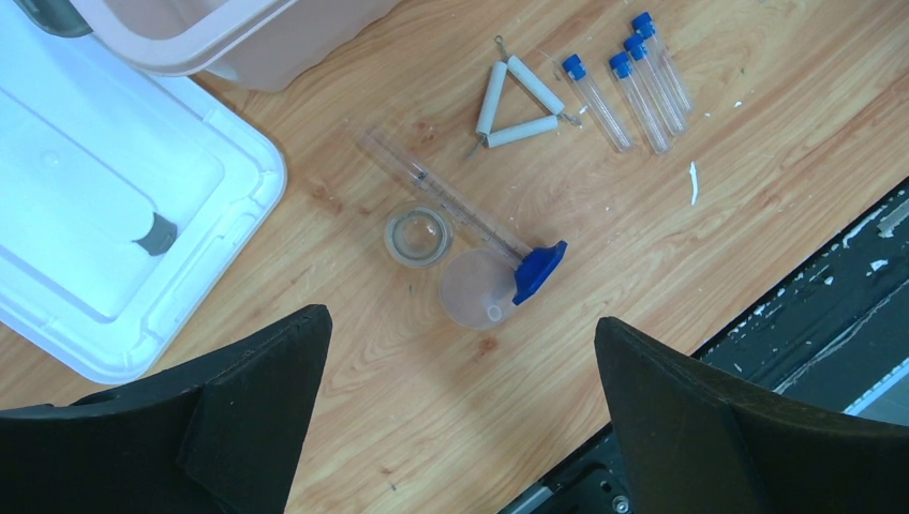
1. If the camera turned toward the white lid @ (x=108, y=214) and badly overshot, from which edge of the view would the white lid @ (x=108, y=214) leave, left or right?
right
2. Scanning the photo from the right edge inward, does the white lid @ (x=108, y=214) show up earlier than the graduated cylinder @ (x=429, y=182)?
no
